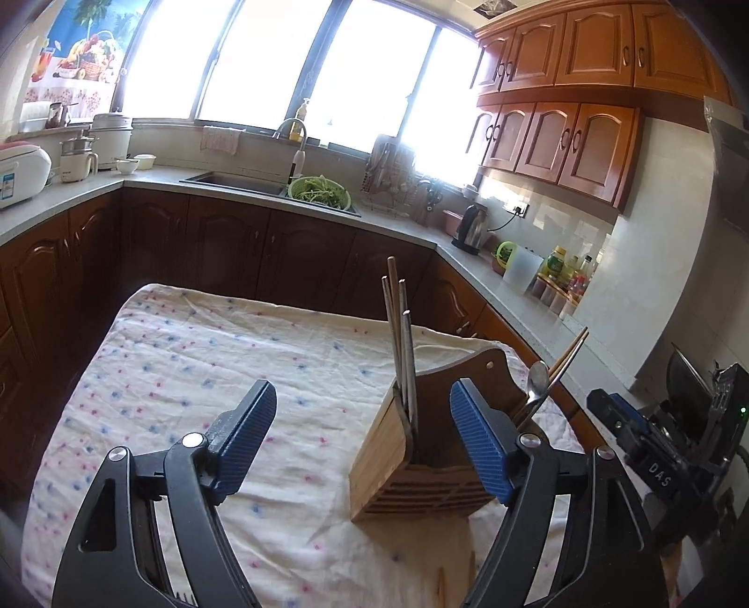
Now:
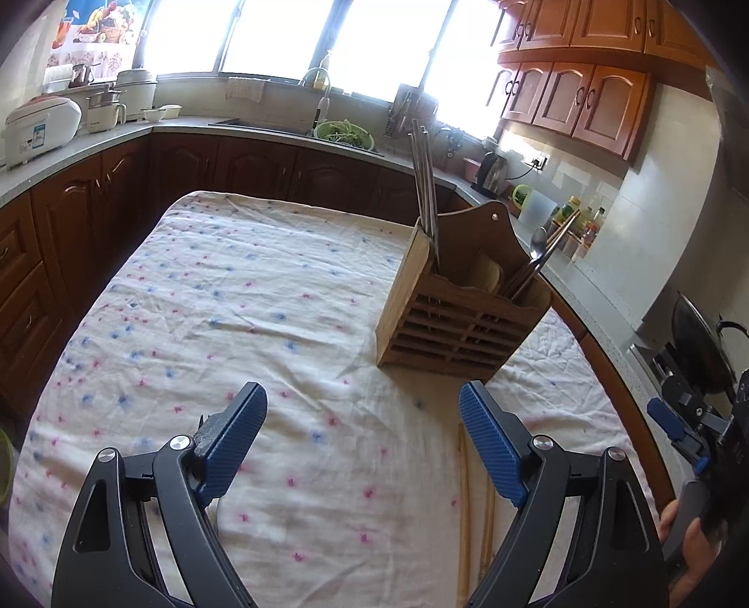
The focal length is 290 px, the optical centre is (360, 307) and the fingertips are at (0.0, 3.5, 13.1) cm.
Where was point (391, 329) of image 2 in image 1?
[364, 496]
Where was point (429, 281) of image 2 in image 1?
[405, 474]
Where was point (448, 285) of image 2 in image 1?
[427, 473]
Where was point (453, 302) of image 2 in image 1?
[432, 482]
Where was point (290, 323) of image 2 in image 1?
[253, 479]
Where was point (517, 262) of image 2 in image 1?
[510, 402]
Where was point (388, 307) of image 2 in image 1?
[361, 464]
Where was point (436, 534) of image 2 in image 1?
out of view
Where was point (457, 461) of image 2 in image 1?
[435, 605]
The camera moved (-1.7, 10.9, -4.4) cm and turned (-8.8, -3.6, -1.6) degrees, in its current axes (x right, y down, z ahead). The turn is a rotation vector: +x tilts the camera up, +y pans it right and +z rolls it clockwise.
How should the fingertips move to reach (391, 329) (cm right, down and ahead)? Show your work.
Same point in image 1: (364, 496)
Lens distortion: too large to triangulate
Depth: about 27.8 cm
Right of the camera = (x - centre x) * depth / focal length = (391 - 360) * 27.8 / 290 = 3.0 cm
Down from the camera = (y - centre y) * depth / focal length = (329 - 307) * 27.8 / 290 = 2.1 cm
From the fingertips = (right, down, depth) - fingertips = (3.0, 2.1, 27.8) - (0.0, 3.5, 13.1) = (3.0, -1.4, 14.7) cm
Between the fingers? no
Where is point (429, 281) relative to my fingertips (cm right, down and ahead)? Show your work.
Same point in image 1: (405, 474)
Lens distortion: too large to triangulate
Depth: about 23.1 cm
Right of the camera = (x - centre x) * depth / focal length = (429 - 360) * 23.1 / 290 = 5.5 cm
Down from the camera = (y - centre y) * depth / focal length = (281 - 307) * 23.1 / 290 = -2.1 cm
From the fingertips = (right, down, depth) - fingertips = (5.5, -2.1, 23.1) - (0.0, 3.5, 13.1) = (5.5, -5.6, 10.0) cm
Between the fingers? no
